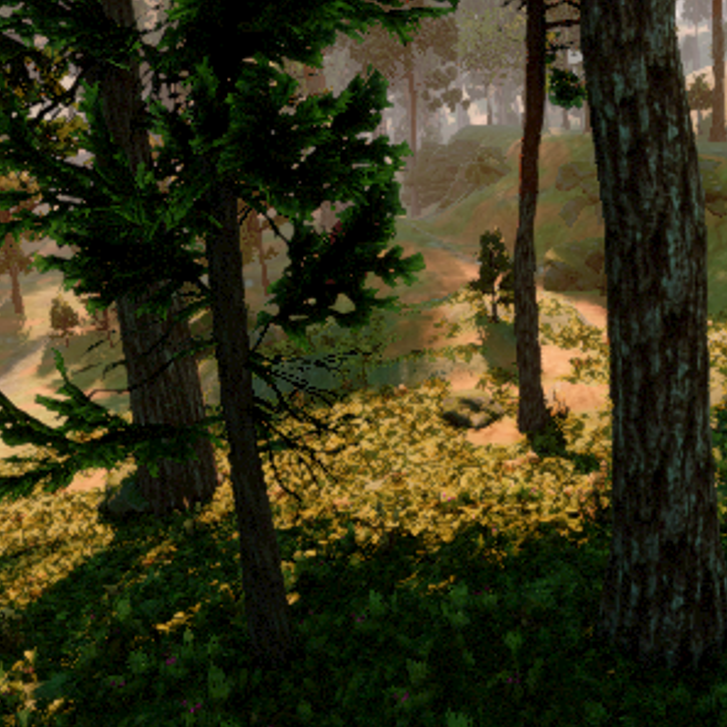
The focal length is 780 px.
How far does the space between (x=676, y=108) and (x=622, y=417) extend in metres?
2.83

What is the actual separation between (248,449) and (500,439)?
12.4 m

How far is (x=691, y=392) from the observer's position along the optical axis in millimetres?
6792

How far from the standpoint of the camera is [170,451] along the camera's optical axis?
25.8ft

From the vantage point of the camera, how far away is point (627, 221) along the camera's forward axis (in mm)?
6363

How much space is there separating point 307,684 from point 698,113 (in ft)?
214

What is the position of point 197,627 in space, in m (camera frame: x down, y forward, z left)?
(3.39, 11.95, 2.08)

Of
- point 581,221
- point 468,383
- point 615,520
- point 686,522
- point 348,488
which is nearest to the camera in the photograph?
point 686,522

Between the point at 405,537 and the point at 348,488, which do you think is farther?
the point at 348,488

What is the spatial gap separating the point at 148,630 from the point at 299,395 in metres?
18.3

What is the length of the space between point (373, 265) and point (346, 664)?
4.38 metres

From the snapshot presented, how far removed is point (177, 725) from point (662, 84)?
8.00 meters

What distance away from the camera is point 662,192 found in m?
6.17

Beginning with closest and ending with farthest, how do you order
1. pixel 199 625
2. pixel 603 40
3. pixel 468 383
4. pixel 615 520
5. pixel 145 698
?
1. pixel 603 40
2. pixel 615 520
3. pixel 145 698
4. pixel 199 625
5. pixel 468 383

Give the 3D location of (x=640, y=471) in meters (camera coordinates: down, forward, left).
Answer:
(0.96, 7.13, -2.54)

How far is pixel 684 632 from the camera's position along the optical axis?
7.39m

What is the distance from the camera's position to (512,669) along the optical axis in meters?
7.94

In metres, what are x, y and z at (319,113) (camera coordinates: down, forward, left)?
(-1.90, 5.84, 0.32)

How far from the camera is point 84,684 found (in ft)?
35.8

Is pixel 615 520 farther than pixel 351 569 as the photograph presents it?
No

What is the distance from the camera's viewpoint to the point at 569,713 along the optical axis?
7.47m

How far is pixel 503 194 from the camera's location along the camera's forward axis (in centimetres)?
5613

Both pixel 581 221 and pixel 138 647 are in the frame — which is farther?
pixel 581 221
